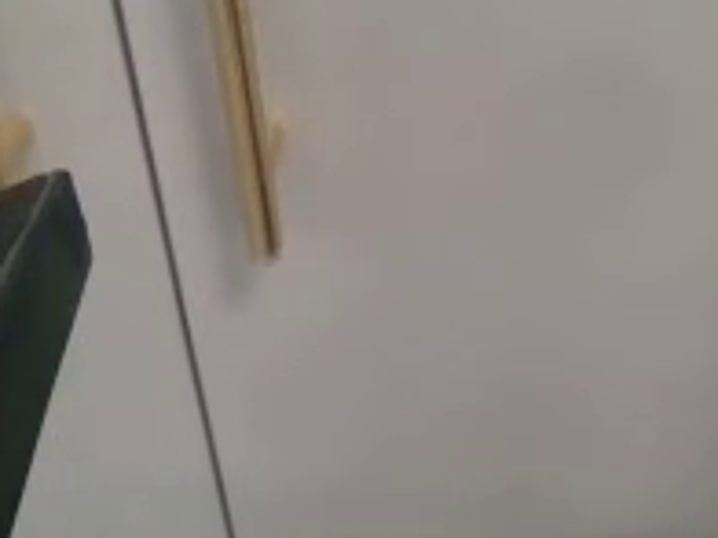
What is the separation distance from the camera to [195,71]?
0.362 metres

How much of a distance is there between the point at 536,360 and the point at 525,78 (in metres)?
0.126

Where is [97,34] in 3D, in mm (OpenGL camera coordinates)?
(-76, 69, -357)

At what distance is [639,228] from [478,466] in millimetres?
143

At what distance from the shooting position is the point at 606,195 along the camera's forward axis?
14.93 inches

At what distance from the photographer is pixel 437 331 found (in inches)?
16.99

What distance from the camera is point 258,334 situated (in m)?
0.442

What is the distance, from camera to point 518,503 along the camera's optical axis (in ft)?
1.647

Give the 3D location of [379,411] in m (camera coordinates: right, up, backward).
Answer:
(0.009, -0.056, -0.467)

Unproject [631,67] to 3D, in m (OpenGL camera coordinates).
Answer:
(0.081, 0.059, -0.345)

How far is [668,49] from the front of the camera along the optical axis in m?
0.338

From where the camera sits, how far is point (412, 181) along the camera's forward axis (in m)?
0.384

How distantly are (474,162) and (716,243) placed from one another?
87 millimetres

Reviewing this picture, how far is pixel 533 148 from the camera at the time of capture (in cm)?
36.9

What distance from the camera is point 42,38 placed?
359 millimetres
